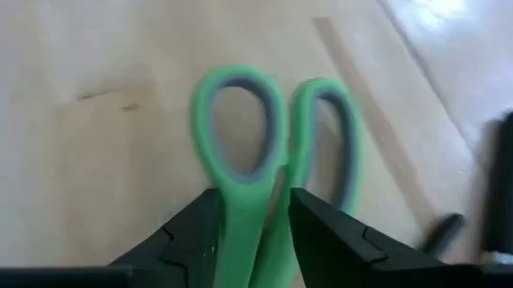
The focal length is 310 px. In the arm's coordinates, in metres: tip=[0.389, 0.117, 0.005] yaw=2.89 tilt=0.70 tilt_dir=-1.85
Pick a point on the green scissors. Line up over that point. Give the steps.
Green scissors: pixel (253, 278)
Going straight down, the gripper lands at: (260, 206)
Offset right in the image ≈ -0.002 m
Offset up in the image ≈ -0.025 m
Image right, in the arm's axes = (cos(yaw), sin(yaw)) = (cos(2.89), sin(2.89)) = (-0.969, 0.249)
Image up, in the arm's axes = (-sin(yaw), cos(yaw)) = (-0.249, -0.969)
Move = offset right × image right + offset up × image up = -0.002 × (-0.969, 0.249) + (-0.025) × (-0.249, -0.969) = (0.008, 0.024) m
New position = tip + move = (0.389, 0.117) + (0.008, 0.024) = (0.397, 0.141) m
Length of the move = √(0.008² + 0.024²) = 0.025 m
Lined up to begin with (within 0.02 m)? 0.025 ≥ 0.02, so no
